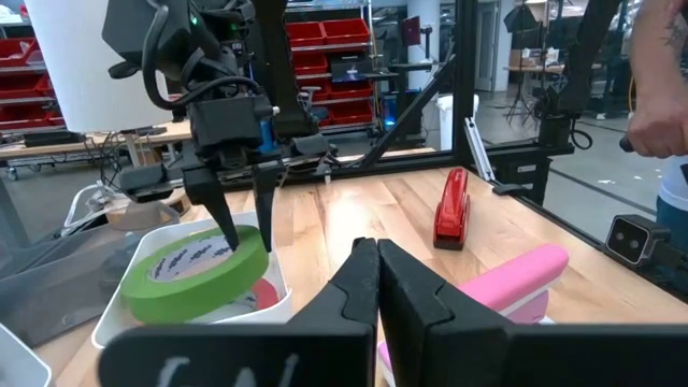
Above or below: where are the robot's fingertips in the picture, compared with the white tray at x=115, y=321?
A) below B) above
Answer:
B
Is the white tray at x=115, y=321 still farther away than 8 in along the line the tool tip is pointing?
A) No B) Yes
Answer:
A
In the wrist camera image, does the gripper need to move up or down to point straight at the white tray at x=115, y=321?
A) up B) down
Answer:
B
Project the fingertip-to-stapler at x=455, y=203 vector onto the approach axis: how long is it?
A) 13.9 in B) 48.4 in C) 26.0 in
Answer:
A
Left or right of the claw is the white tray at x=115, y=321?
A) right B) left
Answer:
B
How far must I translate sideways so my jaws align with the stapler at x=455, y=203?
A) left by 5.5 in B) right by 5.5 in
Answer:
B
